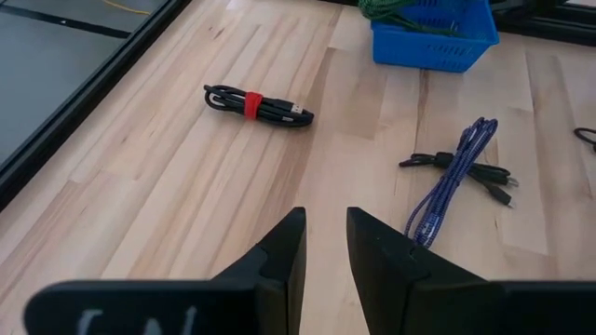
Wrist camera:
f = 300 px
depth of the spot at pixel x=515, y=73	41 centimetres
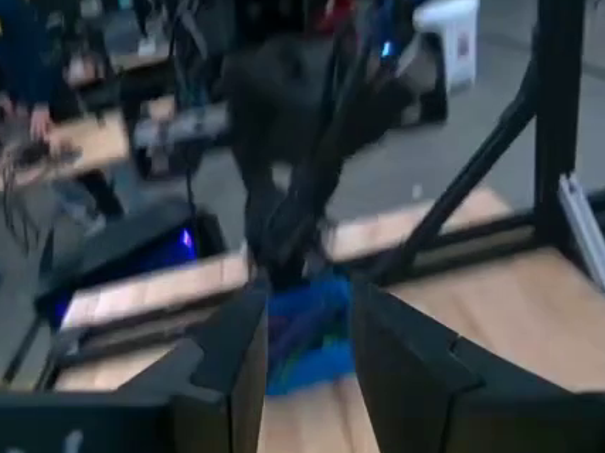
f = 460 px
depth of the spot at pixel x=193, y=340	7 centimetres
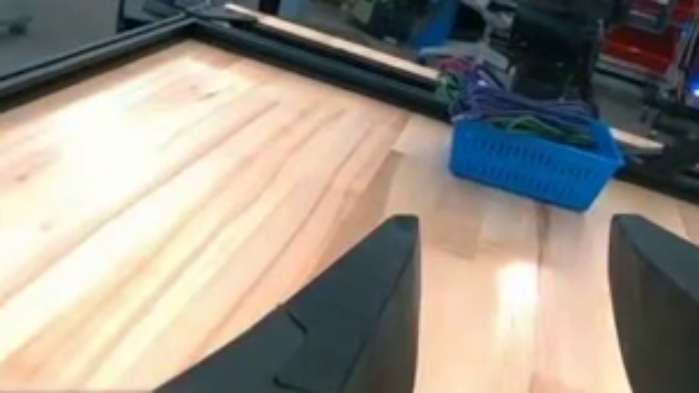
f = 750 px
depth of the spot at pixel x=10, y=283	38 centimetres
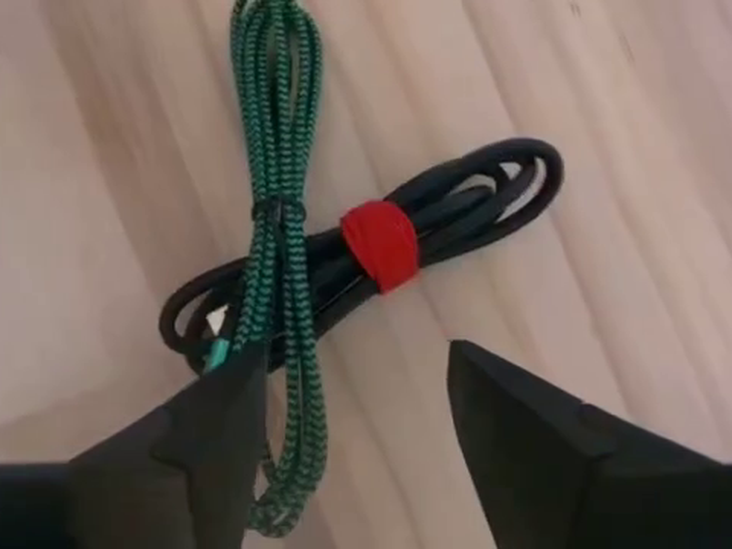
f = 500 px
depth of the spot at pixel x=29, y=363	15 centimetres
